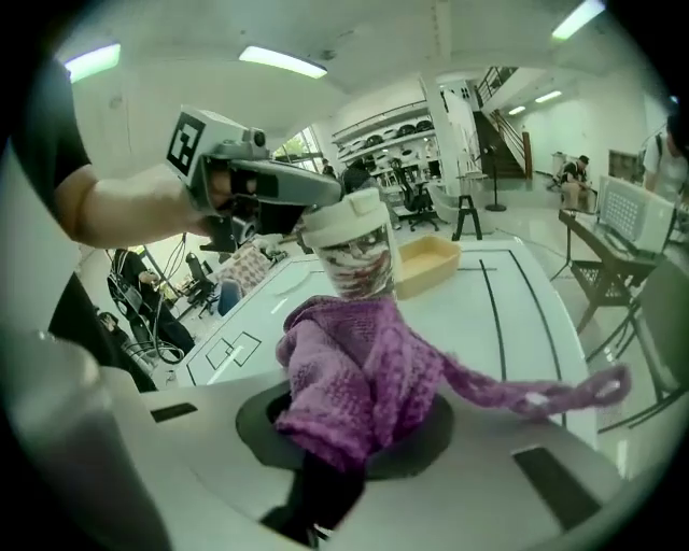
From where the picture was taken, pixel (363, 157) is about 287.5cm away.
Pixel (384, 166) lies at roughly 266.1cm from the camera.
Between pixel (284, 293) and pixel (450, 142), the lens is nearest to pixel (284, 293).
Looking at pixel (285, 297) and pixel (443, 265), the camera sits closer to pixel (443, 265).
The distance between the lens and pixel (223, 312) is 83.1cm.
